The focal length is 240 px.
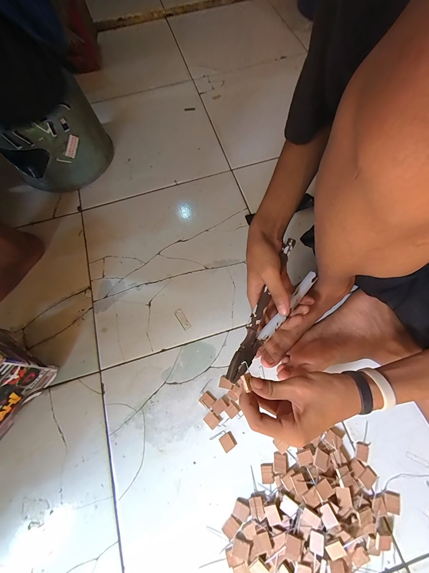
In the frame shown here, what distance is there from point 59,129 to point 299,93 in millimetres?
502

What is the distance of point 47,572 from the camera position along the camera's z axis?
1.205 feet

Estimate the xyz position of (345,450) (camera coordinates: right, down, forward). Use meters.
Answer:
(0.219, 0.275, 0.408)

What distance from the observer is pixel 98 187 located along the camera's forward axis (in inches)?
25.13

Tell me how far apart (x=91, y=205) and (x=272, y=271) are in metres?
0.522

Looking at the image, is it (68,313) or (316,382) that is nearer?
(316,382)

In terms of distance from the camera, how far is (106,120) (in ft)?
2.432

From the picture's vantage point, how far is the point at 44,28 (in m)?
0.429

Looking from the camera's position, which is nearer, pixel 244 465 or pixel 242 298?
pixel 244 465

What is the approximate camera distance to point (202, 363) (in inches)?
18.43

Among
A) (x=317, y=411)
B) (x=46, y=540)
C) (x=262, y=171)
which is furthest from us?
(x=262, y=171)

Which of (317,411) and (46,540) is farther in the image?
(46,540)

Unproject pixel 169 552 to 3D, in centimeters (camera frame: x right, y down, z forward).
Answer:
(-6.9, 40.4, 37.1)

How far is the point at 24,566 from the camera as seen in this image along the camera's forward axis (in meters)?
0.370

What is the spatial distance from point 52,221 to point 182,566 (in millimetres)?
725

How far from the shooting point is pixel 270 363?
1.442 ft

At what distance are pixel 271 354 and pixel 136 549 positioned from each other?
0.363m

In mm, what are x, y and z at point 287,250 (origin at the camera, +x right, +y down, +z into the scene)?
(110, -55, 367)

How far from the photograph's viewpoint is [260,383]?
0.975ft

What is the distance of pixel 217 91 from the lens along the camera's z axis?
2.466ft

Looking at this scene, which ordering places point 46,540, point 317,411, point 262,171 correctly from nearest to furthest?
point 317,411 < point 46,540 < point 262,171

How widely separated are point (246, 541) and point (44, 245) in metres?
0.679

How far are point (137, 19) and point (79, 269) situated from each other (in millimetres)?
1022
